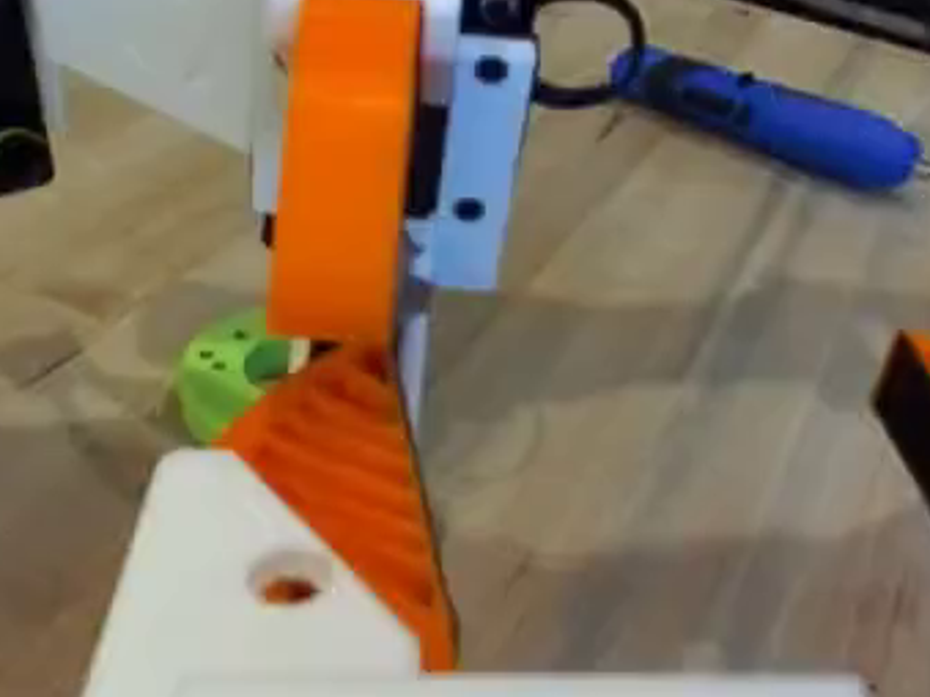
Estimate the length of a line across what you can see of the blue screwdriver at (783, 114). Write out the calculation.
Actual span ≈ 4.3 cm
Endpoints: (771, 154), (792, 89)
Span in pixels = √((792 − 771)² + (154 − 89)²) = 68 px
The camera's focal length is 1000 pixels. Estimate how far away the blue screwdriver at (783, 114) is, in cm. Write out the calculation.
Depth = focal length × actual span ÷ span in pixels = 1000 × 4.3 ÷ 68 = 63.2 cm
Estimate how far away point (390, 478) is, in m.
0.132
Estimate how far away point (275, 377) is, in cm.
41.7
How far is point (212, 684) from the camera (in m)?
0.092
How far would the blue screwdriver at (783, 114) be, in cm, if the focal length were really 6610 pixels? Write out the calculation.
Depth = focal length × actual span ÷ span in pixels = 6610 × 4.3 ÷ 68 = 418.0 cm
